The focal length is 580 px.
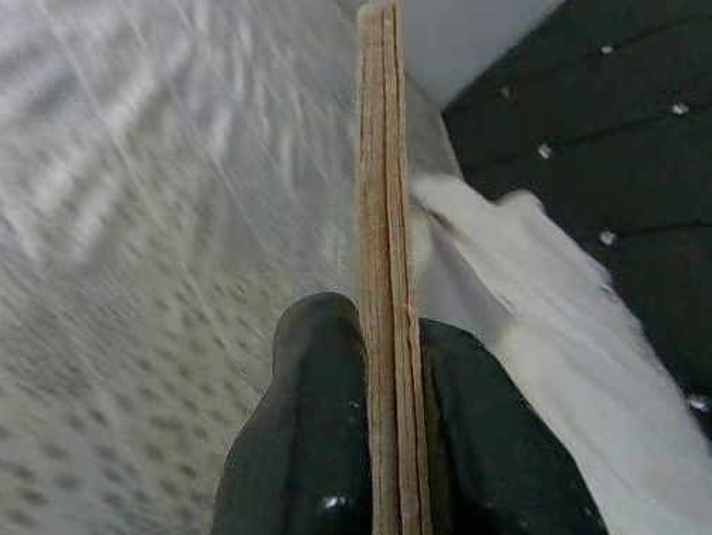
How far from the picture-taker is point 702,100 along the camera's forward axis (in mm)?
859

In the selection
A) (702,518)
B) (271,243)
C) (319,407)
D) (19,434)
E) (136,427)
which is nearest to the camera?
(319,407)

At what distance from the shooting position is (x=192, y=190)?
1.394 ft

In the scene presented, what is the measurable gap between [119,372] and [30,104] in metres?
0.180

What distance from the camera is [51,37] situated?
0.400 metres

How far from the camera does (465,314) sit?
1.513 feet

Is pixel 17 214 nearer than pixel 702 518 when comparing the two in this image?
Yes

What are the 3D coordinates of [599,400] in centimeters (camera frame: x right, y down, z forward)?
(16.3, 9.0, 38.7)

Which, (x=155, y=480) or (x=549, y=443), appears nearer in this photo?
(x=549, y=443)

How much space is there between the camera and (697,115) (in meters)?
0.848

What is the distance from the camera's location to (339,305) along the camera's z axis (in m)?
0.092

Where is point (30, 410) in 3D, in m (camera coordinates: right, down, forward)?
(-0.137, 0.060, 0.236)

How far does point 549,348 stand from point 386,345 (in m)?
0.357

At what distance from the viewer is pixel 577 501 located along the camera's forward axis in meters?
0.060

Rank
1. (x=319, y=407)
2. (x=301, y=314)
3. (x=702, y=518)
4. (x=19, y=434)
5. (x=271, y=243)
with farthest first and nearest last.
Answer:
(x=271, y=243)
(x=702, y=518)
(x=19, y=434)
(x=301, y=314)
(x=319, y=407)

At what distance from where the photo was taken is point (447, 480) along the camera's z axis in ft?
0.216

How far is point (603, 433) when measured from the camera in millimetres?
365

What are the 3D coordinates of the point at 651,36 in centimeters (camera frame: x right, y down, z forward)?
(50.3, -39.3, 101.0)

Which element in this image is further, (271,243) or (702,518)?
(271,243)

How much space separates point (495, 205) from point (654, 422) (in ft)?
0.950

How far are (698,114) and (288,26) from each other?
60.8cm

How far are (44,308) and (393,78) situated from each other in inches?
8.48

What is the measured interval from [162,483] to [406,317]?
22.3 cm
